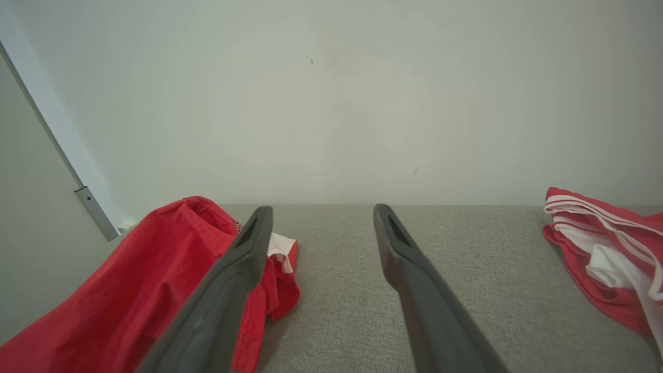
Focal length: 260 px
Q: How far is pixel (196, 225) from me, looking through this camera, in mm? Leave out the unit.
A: 208
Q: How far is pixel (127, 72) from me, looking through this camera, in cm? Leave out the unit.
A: 65.5
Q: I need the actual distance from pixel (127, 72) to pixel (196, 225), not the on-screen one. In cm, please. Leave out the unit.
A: 70.6
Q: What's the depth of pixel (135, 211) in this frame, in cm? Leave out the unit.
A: 92.5
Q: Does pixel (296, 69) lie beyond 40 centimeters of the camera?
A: yes
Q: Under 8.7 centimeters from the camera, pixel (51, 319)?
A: no
